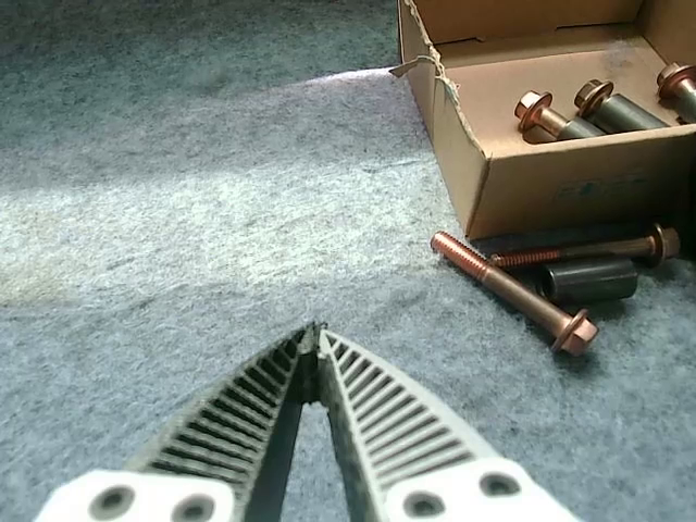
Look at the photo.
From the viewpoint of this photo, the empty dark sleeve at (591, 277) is 19.2 cm away.
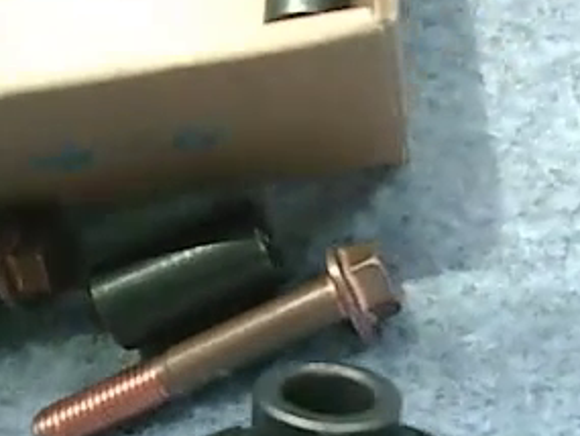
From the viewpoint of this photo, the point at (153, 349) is 18.3 cm away.
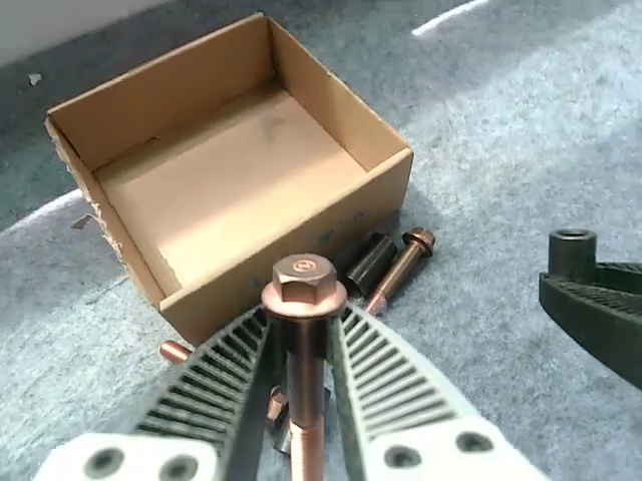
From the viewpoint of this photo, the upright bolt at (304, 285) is 11.6 cm away.
